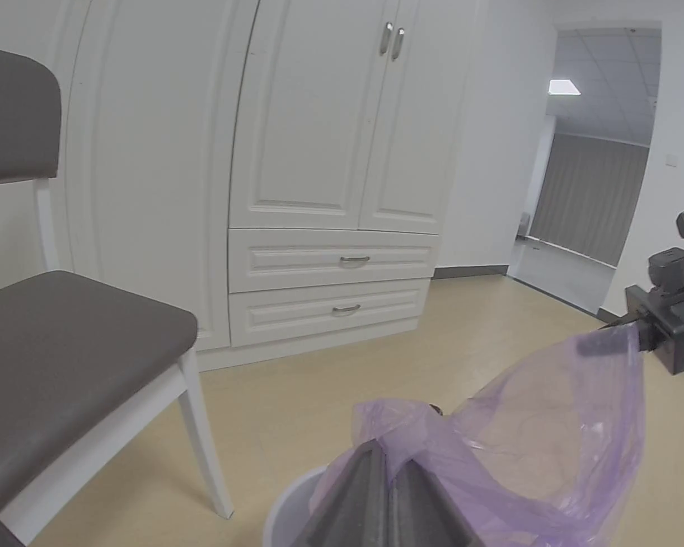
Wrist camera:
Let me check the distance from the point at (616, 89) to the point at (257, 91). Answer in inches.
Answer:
202.3 in.
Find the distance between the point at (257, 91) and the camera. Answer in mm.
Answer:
654 mm.
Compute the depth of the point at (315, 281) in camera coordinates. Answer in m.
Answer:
0.926 m.
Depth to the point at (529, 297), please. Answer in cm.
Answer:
193.4 cm.
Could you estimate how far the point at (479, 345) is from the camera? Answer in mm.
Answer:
1186 mm.
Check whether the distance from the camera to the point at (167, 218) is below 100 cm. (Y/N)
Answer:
Y.
